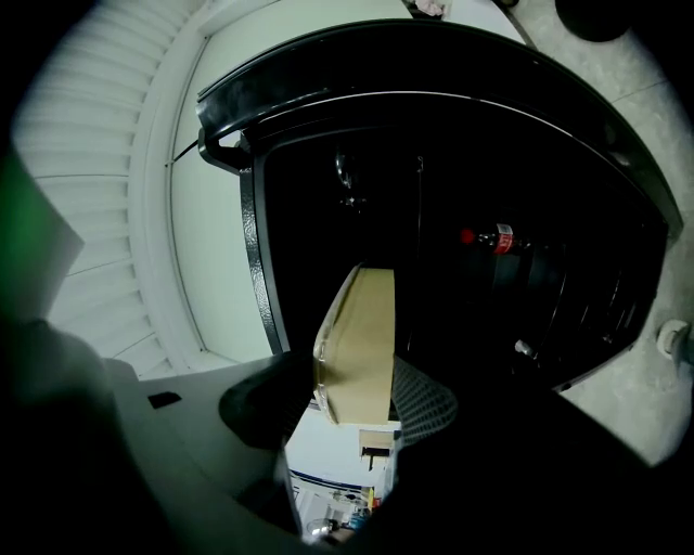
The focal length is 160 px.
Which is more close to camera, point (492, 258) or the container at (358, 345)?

container at (358, 345)

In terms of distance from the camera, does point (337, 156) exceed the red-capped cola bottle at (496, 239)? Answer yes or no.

no

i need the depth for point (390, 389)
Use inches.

3.6

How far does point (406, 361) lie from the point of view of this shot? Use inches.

3.0

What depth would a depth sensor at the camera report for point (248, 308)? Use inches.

37.9

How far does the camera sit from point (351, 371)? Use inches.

3.7

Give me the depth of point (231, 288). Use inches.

37.7

